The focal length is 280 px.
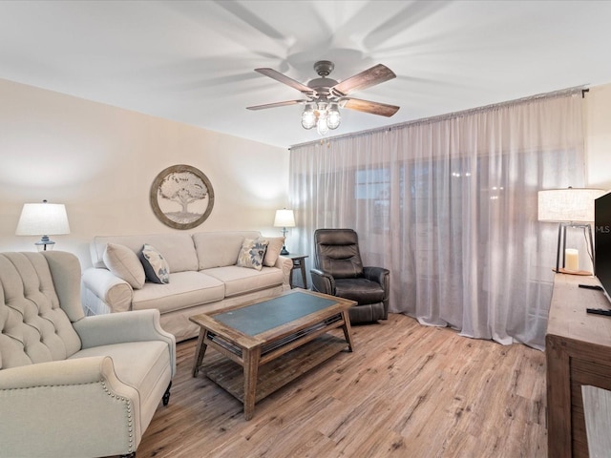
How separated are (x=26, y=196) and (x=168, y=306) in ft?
5.57

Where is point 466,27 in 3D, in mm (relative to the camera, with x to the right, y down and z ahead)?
(969, -1217, 1702)

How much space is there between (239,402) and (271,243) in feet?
7.06

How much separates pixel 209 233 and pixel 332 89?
2.57 metres

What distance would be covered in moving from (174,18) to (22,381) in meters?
1.97

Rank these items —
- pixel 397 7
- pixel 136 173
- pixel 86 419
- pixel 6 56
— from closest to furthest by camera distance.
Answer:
pixel 86 419 < pixel 397 7 < pixel 6 56 < pixel 136 173

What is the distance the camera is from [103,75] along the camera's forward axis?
2.38 metres

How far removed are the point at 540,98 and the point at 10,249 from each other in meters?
5.09

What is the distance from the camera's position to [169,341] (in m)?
1.82

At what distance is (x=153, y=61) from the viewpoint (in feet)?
7.01

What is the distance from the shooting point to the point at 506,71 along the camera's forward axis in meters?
2.21

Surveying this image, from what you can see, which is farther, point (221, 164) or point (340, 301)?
point (221, 164)

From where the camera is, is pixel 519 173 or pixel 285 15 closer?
pixel 285 15

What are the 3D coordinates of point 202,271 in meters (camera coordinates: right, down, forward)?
(-1.26, 0.52, 3.48)

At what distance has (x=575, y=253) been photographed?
2393 mm

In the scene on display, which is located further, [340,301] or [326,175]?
[326,175]

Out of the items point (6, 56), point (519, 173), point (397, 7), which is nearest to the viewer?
point (397, 7)

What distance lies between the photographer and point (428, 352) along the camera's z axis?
2615 millimetres

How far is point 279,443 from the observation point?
158cm

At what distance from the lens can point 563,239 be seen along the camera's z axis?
97.8 inches

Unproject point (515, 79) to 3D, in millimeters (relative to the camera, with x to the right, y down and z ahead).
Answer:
(1745, -1244, 2352)

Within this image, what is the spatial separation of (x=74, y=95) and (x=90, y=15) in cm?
159

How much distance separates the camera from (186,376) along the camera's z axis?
2209 millimetres
